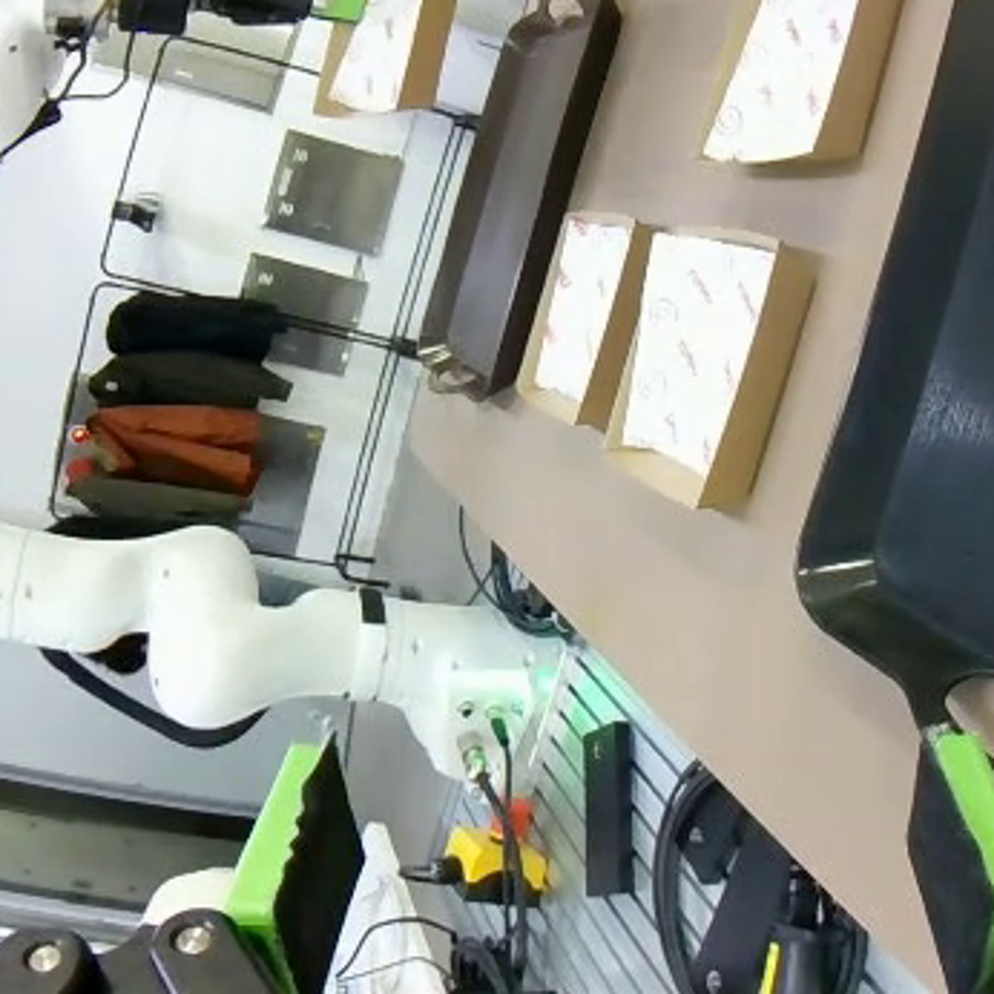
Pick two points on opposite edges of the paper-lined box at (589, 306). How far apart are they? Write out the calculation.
Physical span: about 14.7 cm
Edge pixels: (559, 417), (615, 217)
Span in pixels = sqrt((615 - 559)^2 + (417 - 217)^2) = 208 px
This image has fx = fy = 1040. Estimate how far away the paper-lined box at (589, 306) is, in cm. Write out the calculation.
Distance from the camera = focal length * physical span / span in pixels = 1040 * 14.7 / 208 = 73.5 cm
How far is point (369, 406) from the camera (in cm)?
436.0
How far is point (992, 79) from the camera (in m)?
0.407
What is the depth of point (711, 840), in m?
0.737
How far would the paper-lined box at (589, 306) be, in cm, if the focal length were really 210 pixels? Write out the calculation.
Distance from the camera = focal length * physical span / span in pixels = 210 * 14.7 / 208 = 14.8 cm
